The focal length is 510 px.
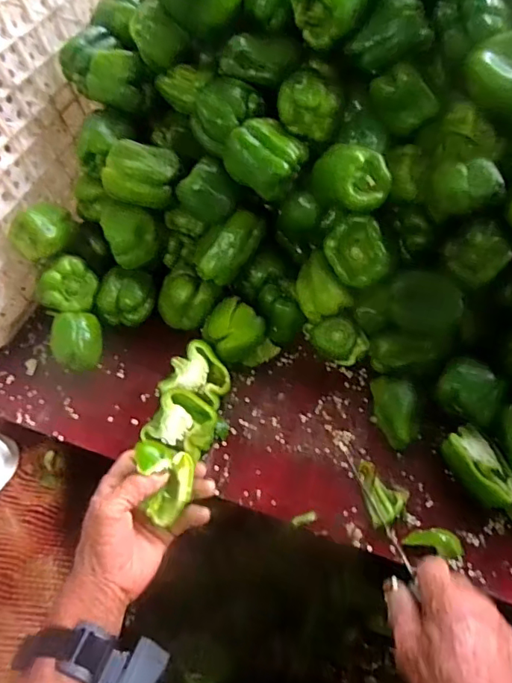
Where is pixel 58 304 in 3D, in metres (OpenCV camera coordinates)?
(-0.234, -0.045, 0.618)

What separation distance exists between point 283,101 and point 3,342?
0.45m

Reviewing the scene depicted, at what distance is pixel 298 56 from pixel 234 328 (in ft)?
1.08

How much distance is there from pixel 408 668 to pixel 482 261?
38.1 cm

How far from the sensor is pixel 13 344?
0.67m

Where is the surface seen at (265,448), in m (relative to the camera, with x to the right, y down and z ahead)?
(0.012, 0.121, 0.584)

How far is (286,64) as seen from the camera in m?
0.57

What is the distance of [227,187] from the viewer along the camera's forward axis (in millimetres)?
578

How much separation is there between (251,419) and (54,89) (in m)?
0.50

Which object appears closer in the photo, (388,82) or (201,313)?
(388,82)

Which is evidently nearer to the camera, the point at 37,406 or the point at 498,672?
the point at 498,672

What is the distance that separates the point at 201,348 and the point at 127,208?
0.19 metres

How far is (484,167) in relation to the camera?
0.49m

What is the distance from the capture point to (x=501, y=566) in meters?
0.52

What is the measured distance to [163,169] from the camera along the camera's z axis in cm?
57.6

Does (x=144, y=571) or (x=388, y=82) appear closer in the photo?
(x=144, y=571)

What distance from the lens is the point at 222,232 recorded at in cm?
59.6

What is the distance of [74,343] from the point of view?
1.970 ft

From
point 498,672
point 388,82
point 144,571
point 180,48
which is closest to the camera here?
point 498,672

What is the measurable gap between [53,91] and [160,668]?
0.67m

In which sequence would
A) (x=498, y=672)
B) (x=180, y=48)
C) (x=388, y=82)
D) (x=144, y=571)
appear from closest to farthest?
(x=498, y=672) → (x=144, y=571) → (x=388, y=82) → (x=180, y=48)

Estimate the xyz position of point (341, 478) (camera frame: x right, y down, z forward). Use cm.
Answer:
(9.7, 15.2, 56.9)

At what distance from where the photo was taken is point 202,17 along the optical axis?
1.798ft
